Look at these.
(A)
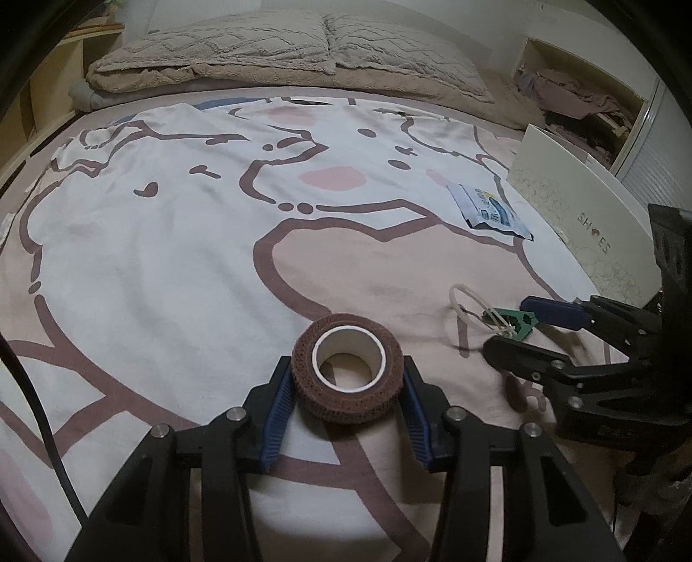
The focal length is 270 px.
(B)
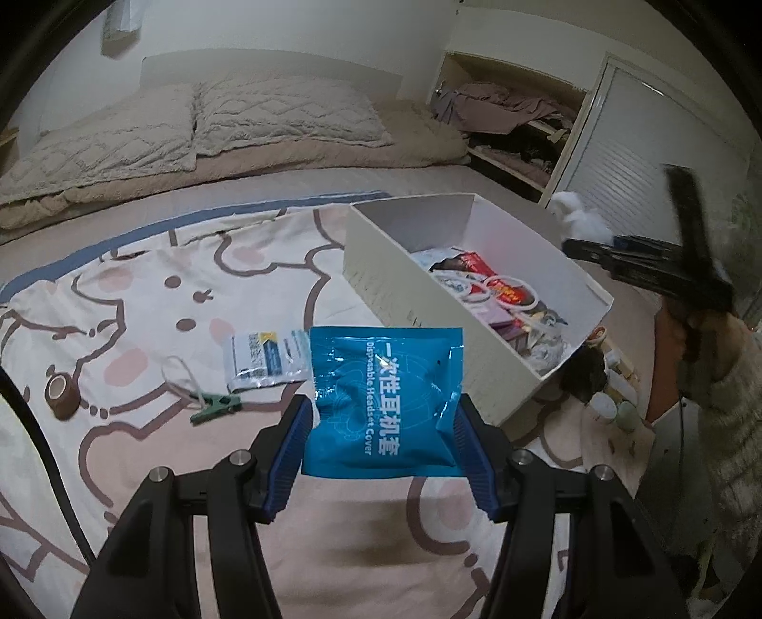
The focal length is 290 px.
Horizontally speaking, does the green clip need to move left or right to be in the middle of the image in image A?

left

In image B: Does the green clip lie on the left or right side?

left

